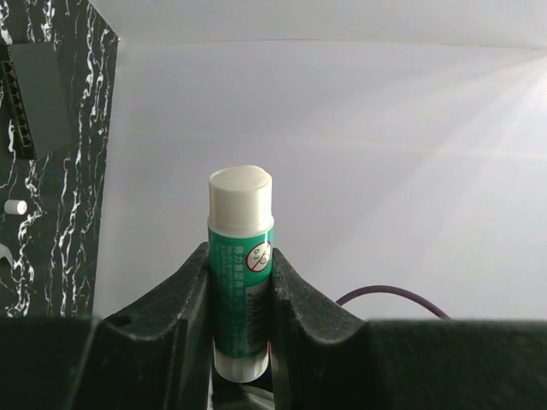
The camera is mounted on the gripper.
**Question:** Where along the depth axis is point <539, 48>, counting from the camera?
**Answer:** 80.7 centimeters

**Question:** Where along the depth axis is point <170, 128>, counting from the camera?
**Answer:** 83.1 centimeters

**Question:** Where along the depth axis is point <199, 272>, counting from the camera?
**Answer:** 10.8 centimeters

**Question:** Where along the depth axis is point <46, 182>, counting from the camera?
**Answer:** 58.6 centimeters

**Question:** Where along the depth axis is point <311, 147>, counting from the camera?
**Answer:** 80.5 centimeters

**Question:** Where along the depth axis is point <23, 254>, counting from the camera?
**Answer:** 53.7 centimeters

